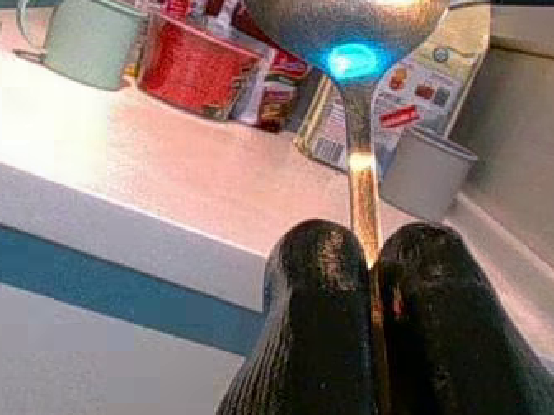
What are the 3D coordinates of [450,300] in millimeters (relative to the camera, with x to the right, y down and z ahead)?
(20, 10, 74)

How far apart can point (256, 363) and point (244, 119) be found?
2.464ft

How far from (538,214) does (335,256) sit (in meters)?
0.55

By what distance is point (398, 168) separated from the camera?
0.71 meters

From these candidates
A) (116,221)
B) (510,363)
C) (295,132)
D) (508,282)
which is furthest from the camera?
(295,132)

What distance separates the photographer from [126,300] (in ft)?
1.36

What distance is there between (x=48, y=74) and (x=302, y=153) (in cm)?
29.2

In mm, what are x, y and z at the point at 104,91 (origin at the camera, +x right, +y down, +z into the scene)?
(-168, -114, 663)

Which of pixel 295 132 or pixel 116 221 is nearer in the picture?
pixel 116 221

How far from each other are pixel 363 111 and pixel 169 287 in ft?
0.99

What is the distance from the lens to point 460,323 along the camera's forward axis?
0.227ft

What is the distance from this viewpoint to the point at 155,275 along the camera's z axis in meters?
0.39

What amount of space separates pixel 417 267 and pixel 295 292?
0.052ft

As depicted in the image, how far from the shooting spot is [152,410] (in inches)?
17.42

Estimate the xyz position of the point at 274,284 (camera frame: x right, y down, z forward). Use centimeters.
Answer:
(0.0, 1.0, 8.8)

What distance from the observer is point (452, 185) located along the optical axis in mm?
700

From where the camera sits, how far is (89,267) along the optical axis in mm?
407

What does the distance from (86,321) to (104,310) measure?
0.01 m

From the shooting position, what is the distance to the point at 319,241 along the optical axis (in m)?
0.09

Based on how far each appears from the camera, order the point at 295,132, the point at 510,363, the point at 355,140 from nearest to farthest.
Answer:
1. the point at 510,363
2. the point at 355,140
3. the point at 295,132

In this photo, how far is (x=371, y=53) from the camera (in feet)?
0.44

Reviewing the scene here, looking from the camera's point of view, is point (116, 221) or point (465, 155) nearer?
point (116, 221)

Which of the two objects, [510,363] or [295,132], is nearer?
[510,363]
